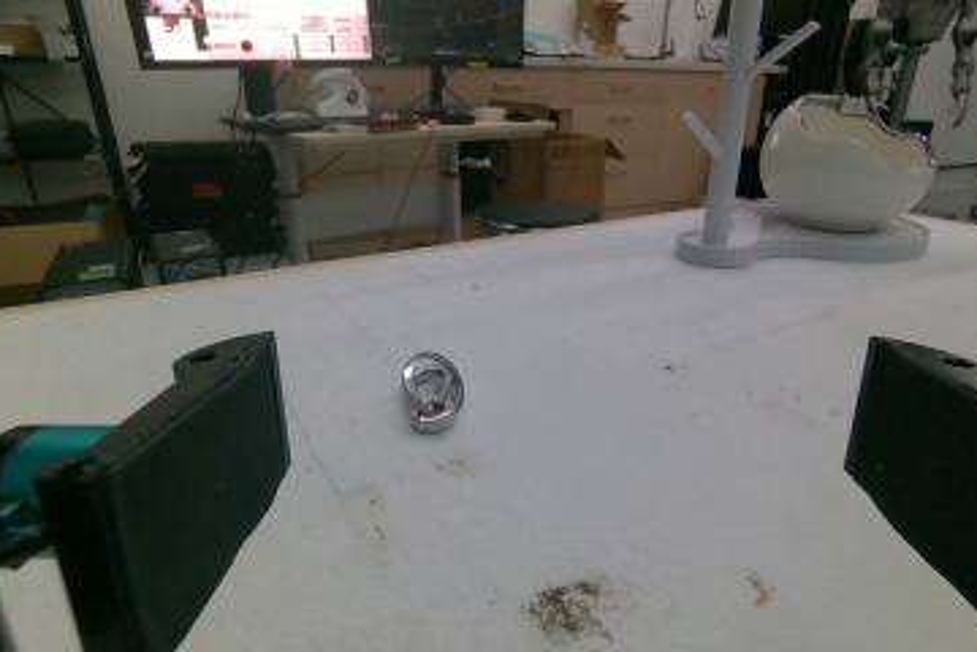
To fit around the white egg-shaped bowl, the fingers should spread 13.0 centimeters.
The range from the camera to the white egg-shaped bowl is 46.3 centimeters.
